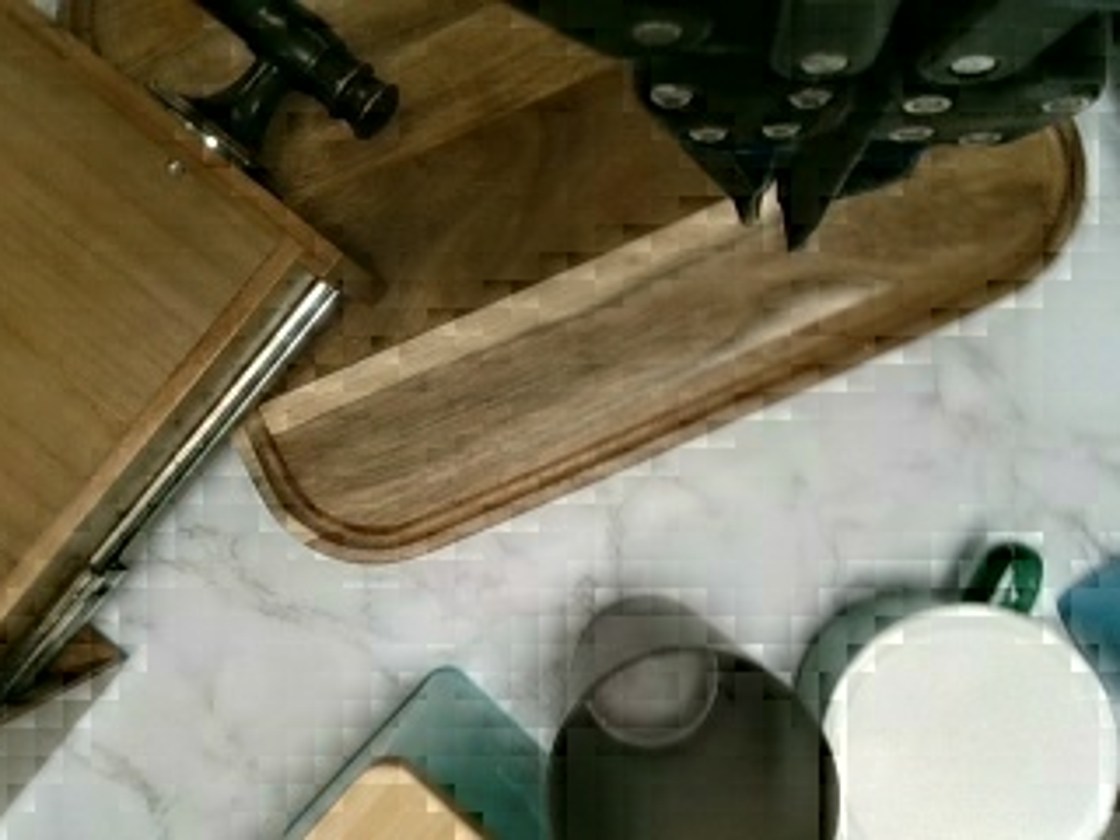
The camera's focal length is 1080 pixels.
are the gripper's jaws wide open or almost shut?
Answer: almost shut
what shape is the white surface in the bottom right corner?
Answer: round
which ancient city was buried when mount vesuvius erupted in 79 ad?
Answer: pompeii was buried by the eruption, along with nearby herculaneum.
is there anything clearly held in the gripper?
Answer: no, nothing clearly held
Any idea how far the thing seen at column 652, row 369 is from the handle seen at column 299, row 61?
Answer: ~19.5 cm
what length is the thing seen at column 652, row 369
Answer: ~39.7 cm
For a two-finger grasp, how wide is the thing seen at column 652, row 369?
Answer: ~9.1 cm
